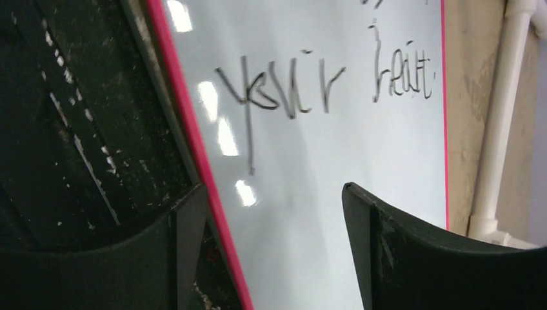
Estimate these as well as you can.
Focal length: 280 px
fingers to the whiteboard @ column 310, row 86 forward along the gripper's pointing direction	9.2 centimeters.
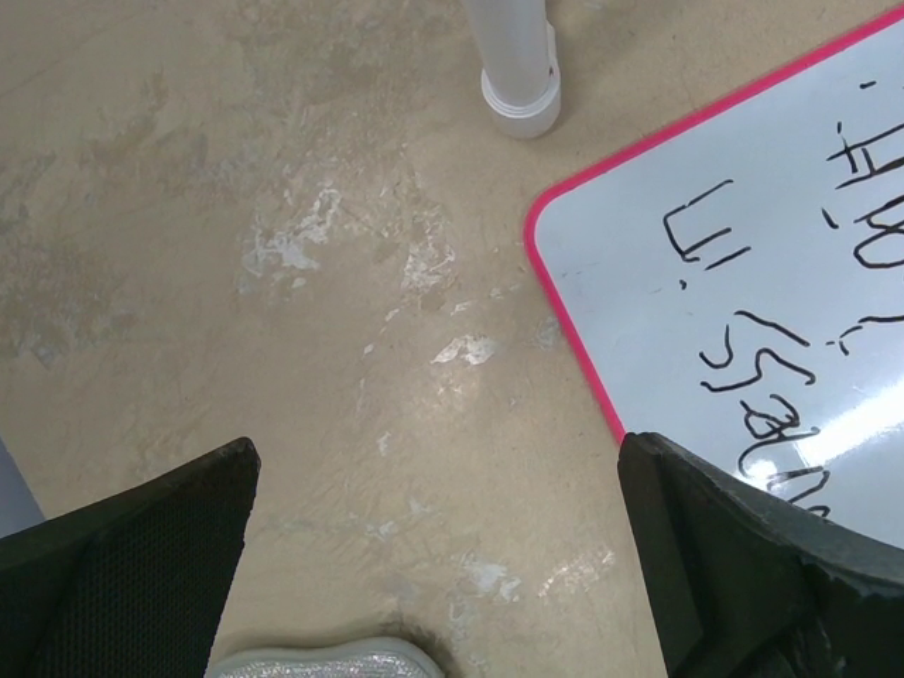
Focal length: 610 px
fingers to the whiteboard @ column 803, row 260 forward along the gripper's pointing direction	13.8 centimeters.
